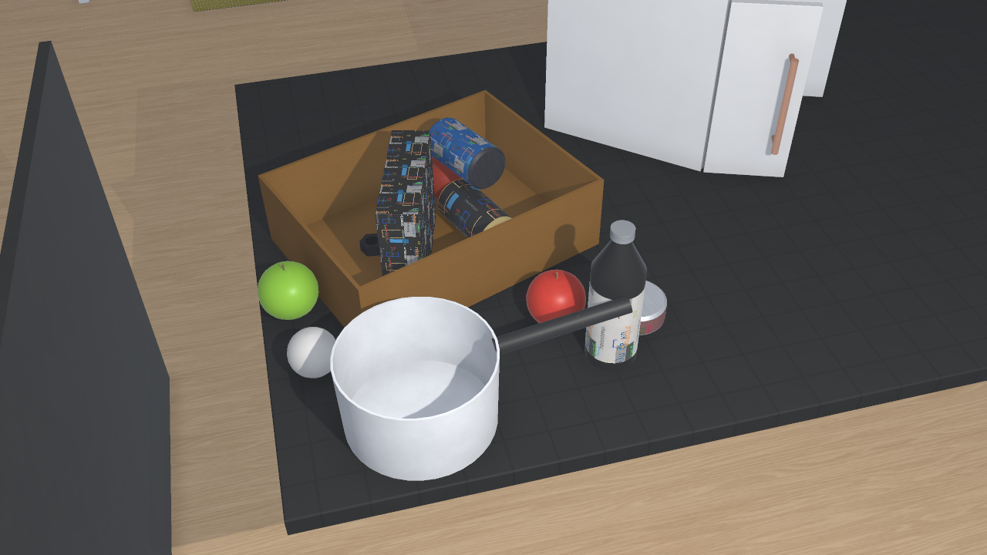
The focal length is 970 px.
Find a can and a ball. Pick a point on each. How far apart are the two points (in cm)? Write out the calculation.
Can: pixel (469, 208), depth ≈ 143.3 cm
Ball: pixel (311, 351), depth ≈ 122.9 cm
Offset across the image ≈ 27.8 cm
Depth offset = 143.3 − 122.9 = 20.4 cm
Total distance = √(offset across the image² + depth offset²) = √(27.8² + 20.4²) = 34.5 cm
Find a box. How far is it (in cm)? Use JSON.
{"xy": [406, 201], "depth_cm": 128.3}
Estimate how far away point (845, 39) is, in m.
1.923
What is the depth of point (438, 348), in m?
1.273
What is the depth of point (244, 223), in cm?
270.5
